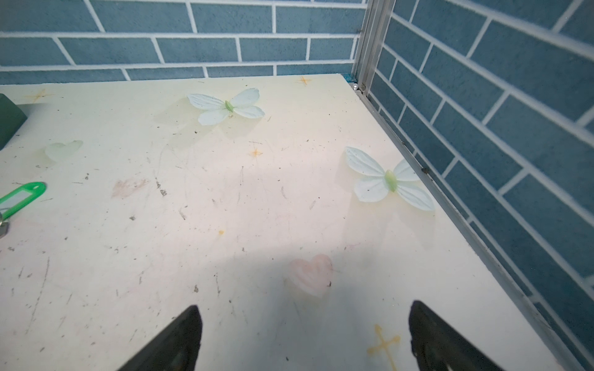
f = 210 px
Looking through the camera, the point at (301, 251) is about 18 centimeters away.
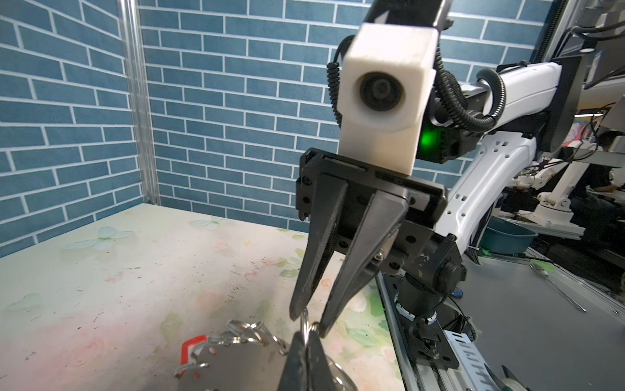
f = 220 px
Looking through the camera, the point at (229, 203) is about 74 centimeters away.
